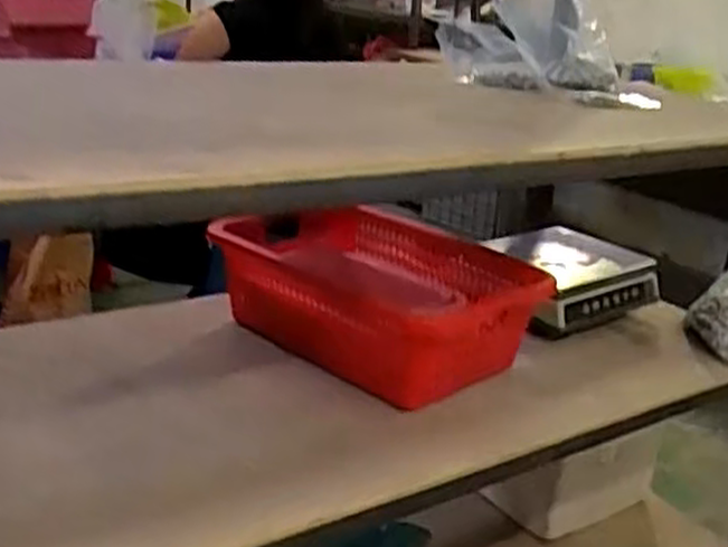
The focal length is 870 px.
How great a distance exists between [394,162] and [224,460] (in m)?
0.419

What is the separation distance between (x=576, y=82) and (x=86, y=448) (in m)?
0.955

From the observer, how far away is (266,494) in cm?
94.4

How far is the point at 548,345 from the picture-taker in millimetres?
1395

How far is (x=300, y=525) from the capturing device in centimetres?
88.9

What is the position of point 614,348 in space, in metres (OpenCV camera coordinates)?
(0.406, 0.122, 1.406)

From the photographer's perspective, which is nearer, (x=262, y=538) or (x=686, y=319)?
(x=262, y=538)

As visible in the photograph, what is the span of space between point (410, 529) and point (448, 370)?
229 mm

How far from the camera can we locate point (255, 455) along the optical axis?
103.3 cm

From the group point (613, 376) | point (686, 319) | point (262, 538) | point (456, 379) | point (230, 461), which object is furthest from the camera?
point (686, 319)

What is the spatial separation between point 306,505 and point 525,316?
14.85 inches

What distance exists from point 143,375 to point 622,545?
33.51 inches

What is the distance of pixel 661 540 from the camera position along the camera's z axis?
1.487m

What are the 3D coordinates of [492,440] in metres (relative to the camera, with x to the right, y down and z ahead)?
(0.156, 0.203, 1.055)

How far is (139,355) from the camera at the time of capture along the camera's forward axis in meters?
1.296

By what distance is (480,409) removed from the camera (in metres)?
1.143

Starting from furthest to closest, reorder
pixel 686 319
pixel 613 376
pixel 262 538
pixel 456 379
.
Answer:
pixel 686 319
pixel 613 376
pixel 456 379
pixel 262 538

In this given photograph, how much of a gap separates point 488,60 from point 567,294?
0.435 metres

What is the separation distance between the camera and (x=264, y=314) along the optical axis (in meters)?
1.344

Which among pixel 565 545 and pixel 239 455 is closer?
pixel 239 455

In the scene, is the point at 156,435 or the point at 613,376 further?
the point at 613,376

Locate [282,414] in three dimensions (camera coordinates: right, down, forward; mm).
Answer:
(-105, 182, 1123)

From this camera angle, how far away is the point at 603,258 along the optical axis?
4.794 ft
